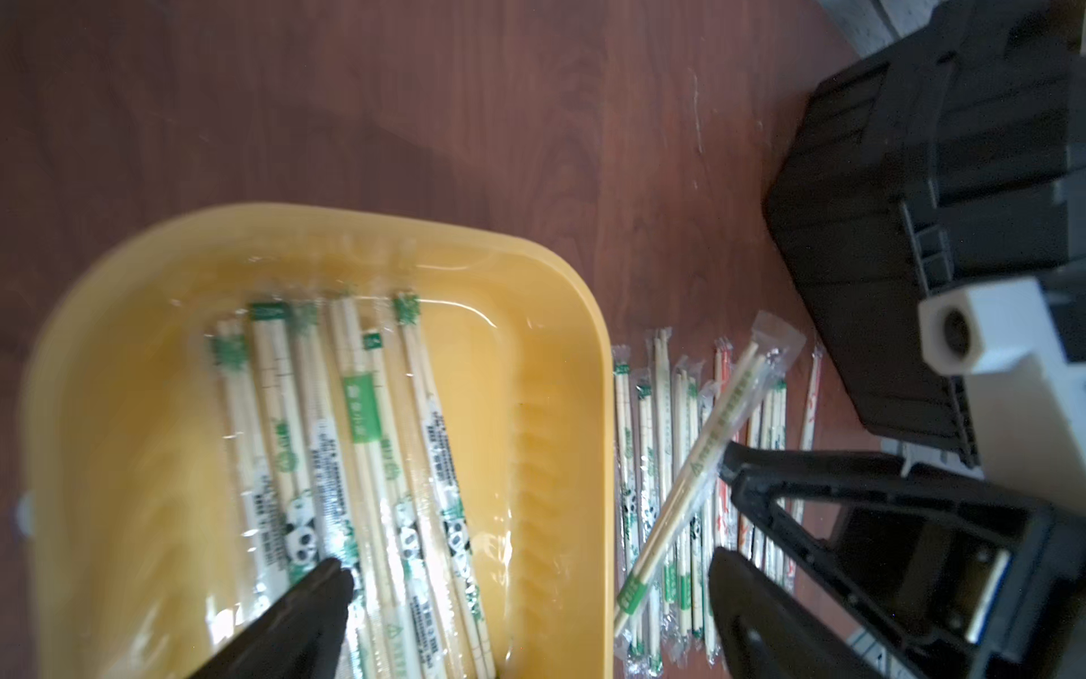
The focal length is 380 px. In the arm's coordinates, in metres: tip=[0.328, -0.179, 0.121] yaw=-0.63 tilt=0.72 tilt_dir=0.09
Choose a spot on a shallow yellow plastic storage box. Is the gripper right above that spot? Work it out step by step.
Shallow yellow plastic storage box: pixel (546, 441)
Where the gripper would land: (416, 453)
Error right in the image ~ 0.057 m
Error up in the image ~ 0.003 m
Image right, in the arm's axes = (cos(yaw), sin(yaw)) = (cos(-0.63), sin(-0.63)) = (0.808, -0.589)
Image up, in the arm's axes = (-sin(yaw), cos(yaw)) = (0.589, 0.808)
Move = error right * image right + error up * image up = 0.057 * (0.808, -0.589) + 0.003 * (0.589, 0.808) = (0.048, -0.031) m
Target = tip + move = (0.328, -0.179) + (0.048, -0.031) = (0.376, -0.210) m
Distance to move = sqrt(0.048**2 + (-0.031)**2) = 0.057 m
Lined up (within 0.02 m)? 0.057 >= 0.02, so no
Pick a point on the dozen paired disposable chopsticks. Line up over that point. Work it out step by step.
Dozen paired disposable chopsticks: pixel (363, 422)
Where the gripper would land: (416, 453)
Error right in the image ~ -0.024 m
Error up in the image ~ 0.017 m
Image right, in the arm's axes = (cos(yaw), sin(yaw)) = (cos(-0.63), sin(-0.63)) = (0.808, -0.589)
Image up, in the arm's axes = (-sin(yaw), cos(yaw)) = (0.589, 0.808)
Move = error right * image right + error up * image up = -0.024 * (0.808, -0.589) + 0.017 * (0.589, 0.808) = (-0.009, 0.028) m
Target = tip + move = (0.328, -0.179) + (-0.009, 0.028) = (0.319, -0.151) m
Distance to move = sqrt((-0.009)**2 + 0.028**2) = 0.029 m
Lined up to begin with (within 0.02 m)? 0.029 >= 0.02, so no
